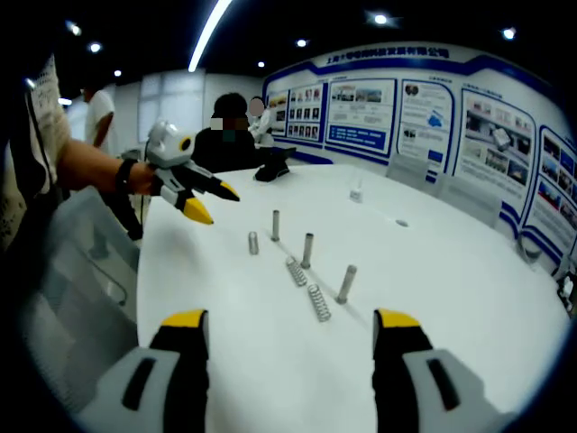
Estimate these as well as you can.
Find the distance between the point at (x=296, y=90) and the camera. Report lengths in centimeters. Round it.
I'd say 303 cm.
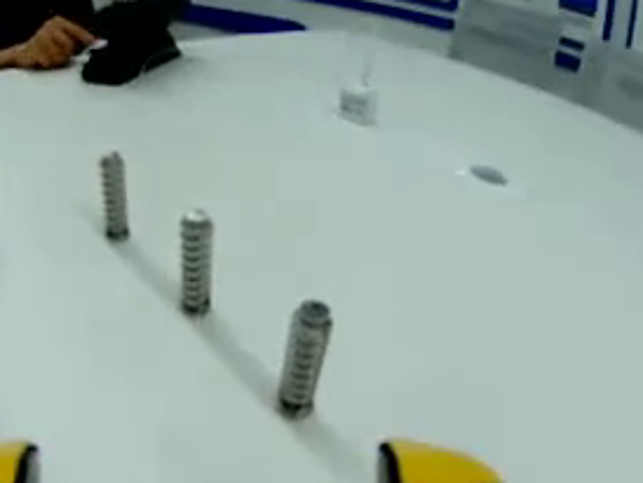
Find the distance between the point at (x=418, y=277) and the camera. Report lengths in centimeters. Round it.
I'd say 31 cm.
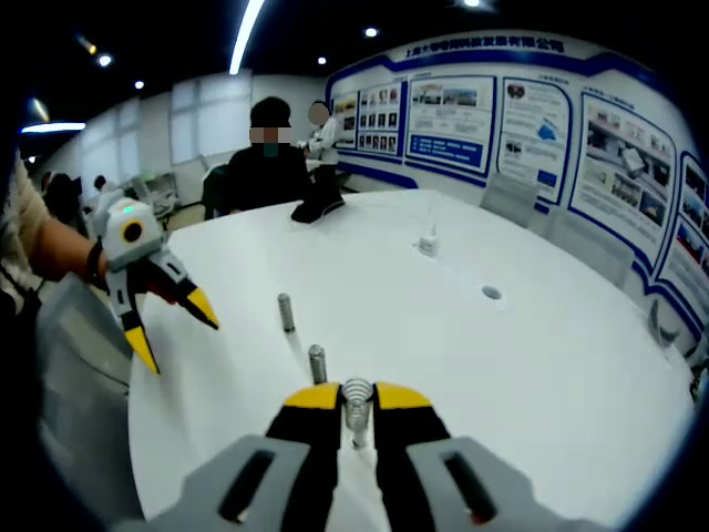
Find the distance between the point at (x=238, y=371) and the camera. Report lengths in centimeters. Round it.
I'd say 23 cm.
